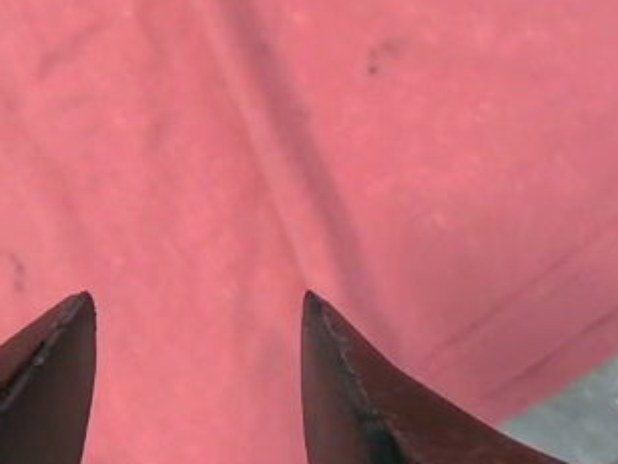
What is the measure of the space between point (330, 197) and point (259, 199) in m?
0.023

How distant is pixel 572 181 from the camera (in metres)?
0.245

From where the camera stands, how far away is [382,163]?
0.250 m

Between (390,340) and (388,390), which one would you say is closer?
(388,390)

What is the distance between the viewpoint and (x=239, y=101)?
0.250 meters

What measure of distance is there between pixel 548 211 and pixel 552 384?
0.056 m

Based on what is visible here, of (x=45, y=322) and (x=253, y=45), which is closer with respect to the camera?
(x=45, y=322)

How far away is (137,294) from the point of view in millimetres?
268

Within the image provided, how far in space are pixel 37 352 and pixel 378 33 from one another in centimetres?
16.5

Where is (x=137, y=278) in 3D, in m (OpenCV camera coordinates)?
(-0.059, 0.016, 0.267)

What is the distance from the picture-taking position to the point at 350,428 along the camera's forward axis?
0.296ft

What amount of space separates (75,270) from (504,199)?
14.4 centimetres

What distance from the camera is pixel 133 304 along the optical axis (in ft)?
0.883

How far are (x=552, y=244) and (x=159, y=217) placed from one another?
12.5 cm

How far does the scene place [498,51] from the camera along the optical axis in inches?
9.42

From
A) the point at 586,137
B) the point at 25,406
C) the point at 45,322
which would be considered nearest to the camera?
the point at 25,406

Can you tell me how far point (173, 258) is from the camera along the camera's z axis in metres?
0.264

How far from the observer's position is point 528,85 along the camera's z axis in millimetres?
240

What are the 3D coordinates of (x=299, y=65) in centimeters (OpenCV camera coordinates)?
(-0.3, -5.2, 24.6)

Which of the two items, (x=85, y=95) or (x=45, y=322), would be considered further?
(x=85, y=95)

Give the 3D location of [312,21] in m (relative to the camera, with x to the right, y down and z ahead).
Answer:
(0.001, -0.065, 0.243)

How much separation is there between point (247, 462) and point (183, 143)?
0.371ft

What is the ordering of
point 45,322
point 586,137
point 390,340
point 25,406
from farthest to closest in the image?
point 390,340
point 586,137
point 45,322
point 25,406
